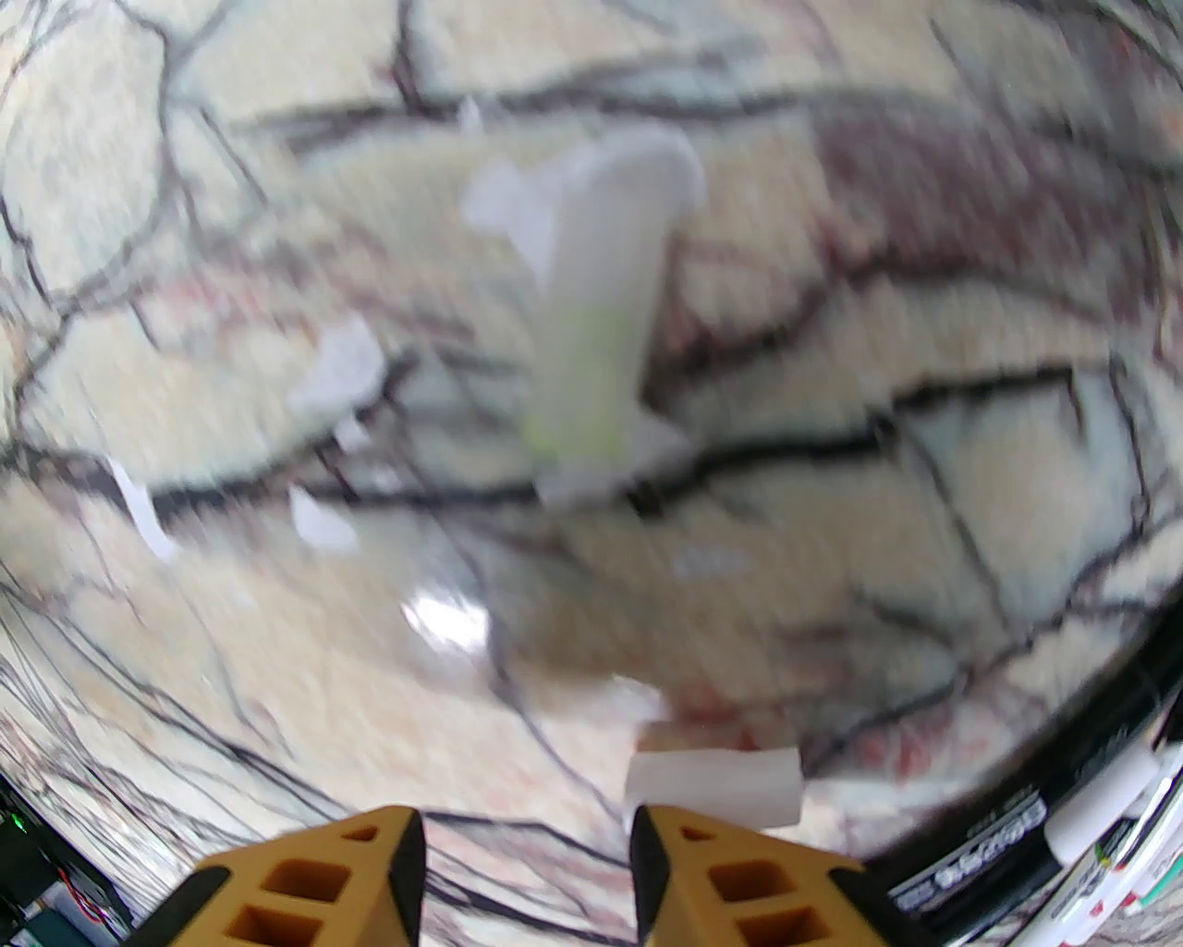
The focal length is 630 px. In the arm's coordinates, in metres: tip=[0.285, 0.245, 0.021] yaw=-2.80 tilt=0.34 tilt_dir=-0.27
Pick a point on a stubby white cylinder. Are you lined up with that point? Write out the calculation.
Stubby white cylinder: at (712, 784)
Spot straight below the gripper: (575, 717)
Gap right in the picture ~ 0.026 m
Gap up in the picture ~ -0.004 m
Picture right, in the arm's axes = (cos(yaw), sin(yaw)) = (cos(-2.80), sin(-2.80)) = (-0.942, -0.335)
Picture up, in the arm's axes = (-sin(yaw), cos(yaw)) = (0.335, -0.942)
Move = gap right * picture right + gap up * picture up = 0.026 * (-0.942, -0.335) + (-0.004) * (0.335, -0.942) = (-0.026, -0.005) m
Goal = tip + move = (0.285, 0.245) + (-0.026, -0.005) = (0.259, 0.240) m
Length of the move = sqrt((-0.026)**2 + (-0.005)**2) = 0.026 m
Lined up (within 0.02 m)? 0.026 >= 0.02, so no
